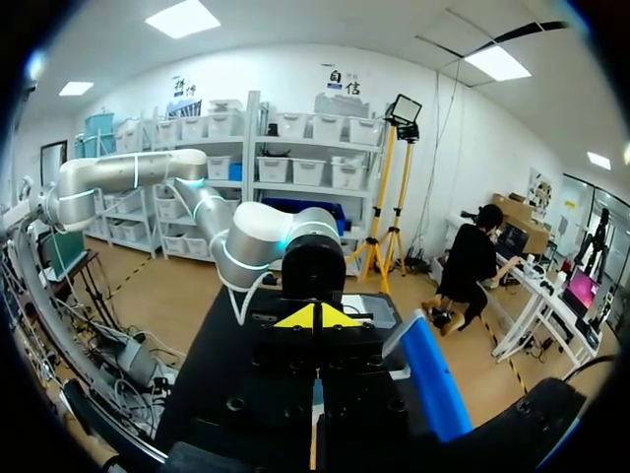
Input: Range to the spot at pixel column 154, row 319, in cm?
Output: 122.4 cm
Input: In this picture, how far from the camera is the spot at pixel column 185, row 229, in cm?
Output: 213.4 cm
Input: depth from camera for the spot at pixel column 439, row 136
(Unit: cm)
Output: 206.3 cm
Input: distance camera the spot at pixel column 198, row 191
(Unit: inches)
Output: 19.0 in
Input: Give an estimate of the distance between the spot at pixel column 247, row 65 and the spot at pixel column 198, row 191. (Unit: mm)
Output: 2264 mm
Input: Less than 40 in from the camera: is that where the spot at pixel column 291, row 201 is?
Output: no
